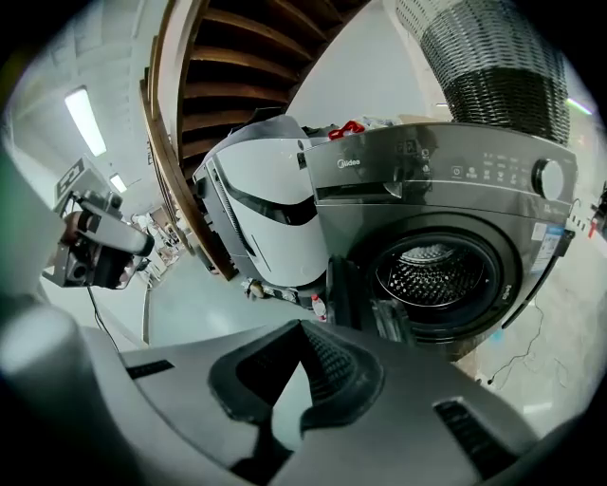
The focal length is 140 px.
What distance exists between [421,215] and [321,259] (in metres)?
0.602

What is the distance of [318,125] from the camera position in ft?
4.159

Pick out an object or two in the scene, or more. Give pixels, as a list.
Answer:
- bare drum [437, 270]

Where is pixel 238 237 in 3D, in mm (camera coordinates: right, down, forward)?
(-358, -56, 747)

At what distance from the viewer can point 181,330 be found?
114.9cm

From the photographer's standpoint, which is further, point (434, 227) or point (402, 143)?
point (434, 227)

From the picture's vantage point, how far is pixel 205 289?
1.555 metres

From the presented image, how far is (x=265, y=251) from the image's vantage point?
28.22 inches

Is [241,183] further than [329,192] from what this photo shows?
Yes

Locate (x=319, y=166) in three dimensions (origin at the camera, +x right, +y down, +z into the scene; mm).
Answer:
(34, -178, 289)

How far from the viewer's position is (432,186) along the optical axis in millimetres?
175

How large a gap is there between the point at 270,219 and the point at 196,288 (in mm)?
1794

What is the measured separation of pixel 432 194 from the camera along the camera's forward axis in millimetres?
180

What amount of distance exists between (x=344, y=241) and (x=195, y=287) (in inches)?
83.97

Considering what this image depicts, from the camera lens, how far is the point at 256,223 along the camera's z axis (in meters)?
0.638

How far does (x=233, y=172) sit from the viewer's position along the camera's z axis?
1.772 feet

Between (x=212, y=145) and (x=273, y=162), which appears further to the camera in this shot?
(x=212, y=145)

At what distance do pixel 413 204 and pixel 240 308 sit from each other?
52.50 inches
